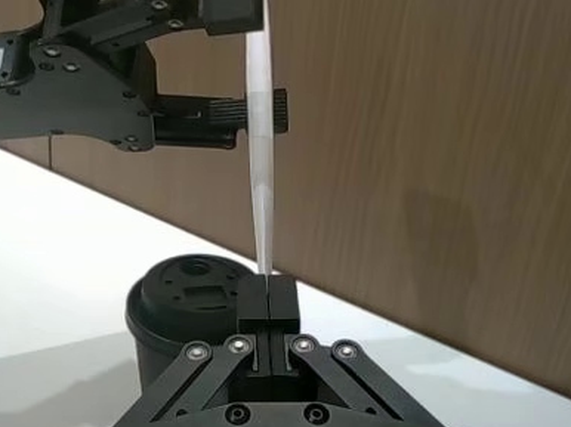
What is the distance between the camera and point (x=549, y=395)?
~18.1 inches
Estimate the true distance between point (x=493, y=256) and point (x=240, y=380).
~14.1 inches
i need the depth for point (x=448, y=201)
~18.3 inches
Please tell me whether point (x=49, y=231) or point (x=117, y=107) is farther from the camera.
Point (x=49, y=231)
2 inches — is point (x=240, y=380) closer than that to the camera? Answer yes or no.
No
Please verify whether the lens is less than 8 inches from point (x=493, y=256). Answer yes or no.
No
